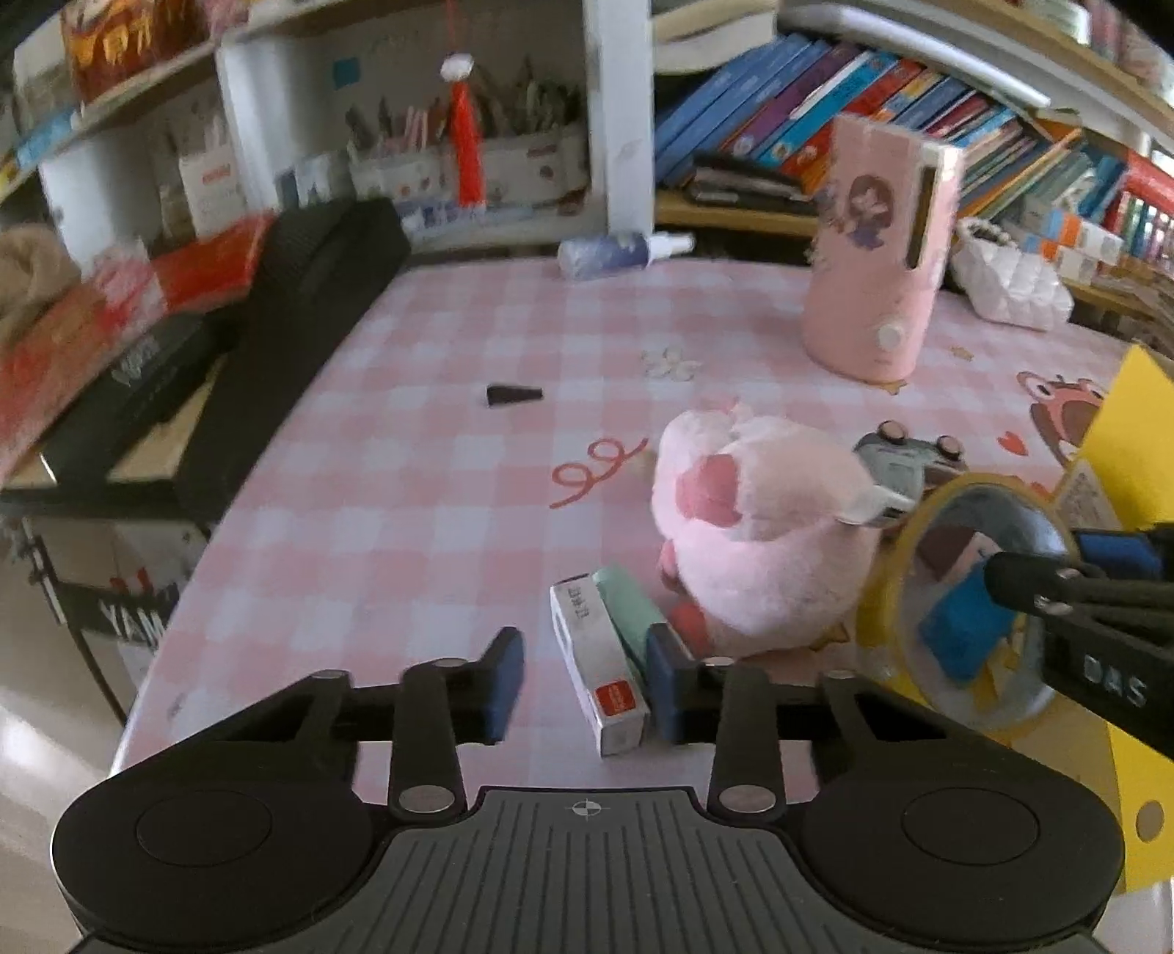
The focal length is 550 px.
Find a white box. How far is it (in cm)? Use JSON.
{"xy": [609, 697], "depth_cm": 15.7}
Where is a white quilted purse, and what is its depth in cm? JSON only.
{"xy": [1012, 286], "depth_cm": 35.9}
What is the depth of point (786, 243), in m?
0.466
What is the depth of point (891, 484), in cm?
20.7
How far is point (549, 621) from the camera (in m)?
0.210
